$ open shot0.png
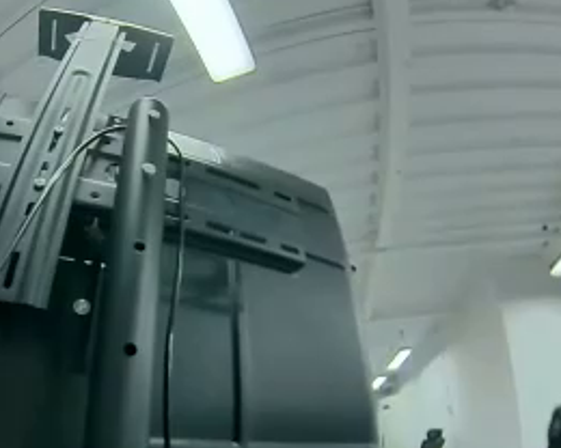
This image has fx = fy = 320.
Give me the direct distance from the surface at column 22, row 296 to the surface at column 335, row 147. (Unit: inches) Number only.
91.0
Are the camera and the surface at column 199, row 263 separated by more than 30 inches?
no
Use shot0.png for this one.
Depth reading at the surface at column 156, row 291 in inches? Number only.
9.7
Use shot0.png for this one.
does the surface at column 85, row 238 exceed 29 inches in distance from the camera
no
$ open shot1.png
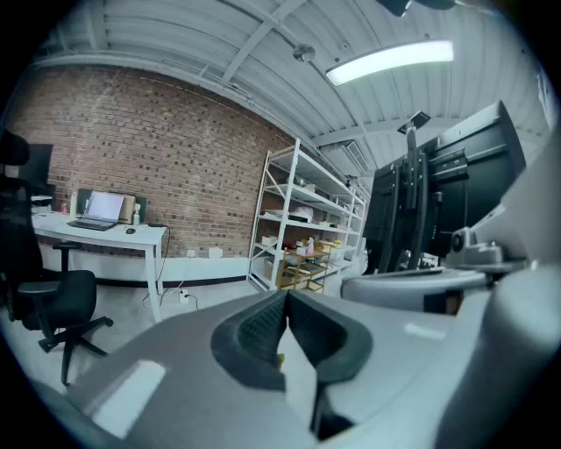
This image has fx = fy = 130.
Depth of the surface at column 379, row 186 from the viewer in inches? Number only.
40.3
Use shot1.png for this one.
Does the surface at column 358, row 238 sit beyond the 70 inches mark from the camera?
yes
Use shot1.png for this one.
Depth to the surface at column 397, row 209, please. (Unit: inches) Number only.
25.4
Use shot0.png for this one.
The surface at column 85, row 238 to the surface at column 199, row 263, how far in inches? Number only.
6.8
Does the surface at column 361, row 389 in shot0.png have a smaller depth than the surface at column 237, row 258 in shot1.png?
yes
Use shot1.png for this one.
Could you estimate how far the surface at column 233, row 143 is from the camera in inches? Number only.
59.3
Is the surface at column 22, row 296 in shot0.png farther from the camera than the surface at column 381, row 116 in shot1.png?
no
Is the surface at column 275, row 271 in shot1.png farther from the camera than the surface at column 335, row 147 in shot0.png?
no
